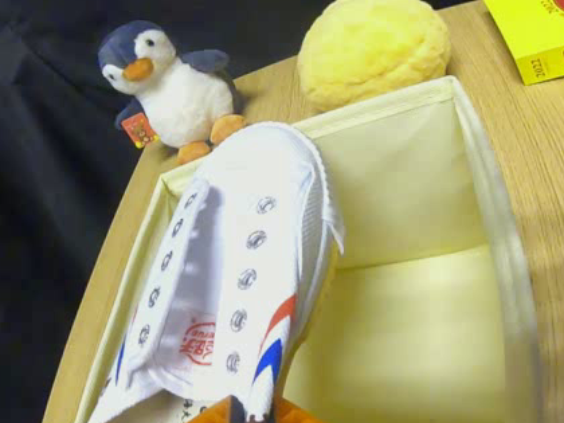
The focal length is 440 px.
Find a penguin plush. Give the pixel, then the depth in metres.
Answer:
(169,90), 0.517 metres

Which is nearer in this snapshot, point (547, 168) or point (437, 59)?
point (547, 168)

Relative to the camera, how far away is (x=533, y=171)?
318mm

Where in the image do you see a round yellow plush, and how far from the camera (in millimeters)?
[373,50], 371 millimeters

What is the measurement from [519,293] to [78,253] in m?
1.002

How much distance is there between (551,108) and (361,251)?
242mm

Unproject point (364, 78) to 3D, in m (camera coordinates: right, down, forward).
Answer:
(0.077, -0.140, 0.385)

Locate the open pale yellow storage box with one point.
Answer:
(502, 285)

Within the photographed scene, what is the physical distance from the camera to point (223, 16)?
69.7 centimetres

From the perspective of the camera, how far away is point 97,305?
521 millimetres

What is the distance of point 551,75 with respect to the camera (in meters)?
0.352

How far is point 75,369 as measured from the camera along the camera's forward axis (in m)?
0.465

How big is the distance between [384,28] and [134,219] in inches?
17.19

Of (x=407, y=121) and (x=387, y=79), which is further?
(x=387, y=79)

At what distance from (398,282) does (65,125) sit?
0.814 meters

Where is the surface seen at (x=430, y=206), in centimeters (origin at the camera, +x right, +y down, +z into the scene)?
(9.0, -0.4, 25.8)

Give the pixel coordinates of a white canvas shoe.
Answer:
(223, 285)

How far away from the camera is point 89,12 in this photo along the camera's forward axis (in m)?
0.718

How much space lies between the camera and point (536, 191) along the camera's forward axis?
1.007 feet

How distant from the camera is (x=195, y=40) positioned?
755 mm

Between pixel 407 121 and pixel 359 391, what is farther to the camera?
pixel 359 391
